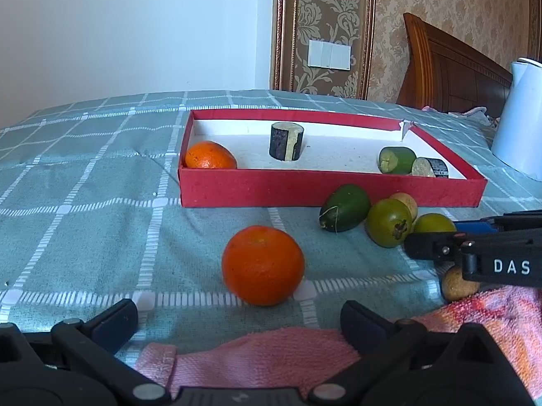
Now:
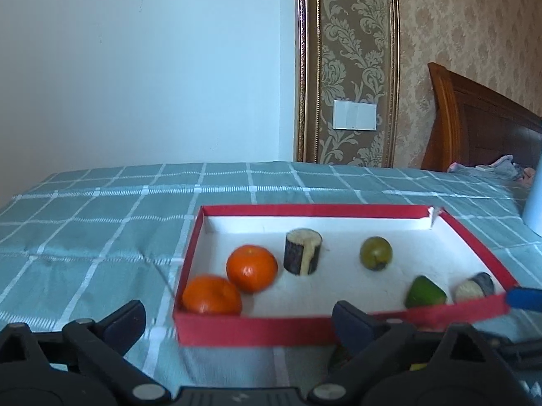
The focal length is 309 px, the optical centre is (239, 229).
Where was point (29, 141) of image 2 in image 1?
[12, 85]
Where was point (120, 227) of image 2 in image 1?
[112, 137]
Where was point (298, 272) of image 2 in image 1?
[283, 157]
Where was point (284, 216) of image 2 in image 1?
[266, 120]
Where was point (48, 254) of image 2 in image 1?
[45, 162]
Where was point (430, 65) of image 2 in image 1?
[405, 15]
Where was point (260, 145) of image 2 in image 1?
[237, 80]
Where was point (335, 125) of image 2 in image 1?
[310, 63]
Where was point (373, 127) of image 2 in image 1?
[347, 67]
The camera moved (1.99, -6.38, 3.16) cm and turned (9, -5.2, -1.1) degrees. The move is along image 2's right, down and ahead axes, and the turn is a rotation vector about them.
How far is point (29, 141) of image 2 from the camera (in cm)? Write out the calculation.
Match in image 1: (12, 85)
Lens distortion: too large to triangulate
Depth ≈ 70.0 cm
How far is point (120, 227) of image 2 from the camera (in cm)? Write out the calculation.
Match in image 1: (112, 137)
Lens distortion: too large to triangulate
Depth ≈ 37.9 cm
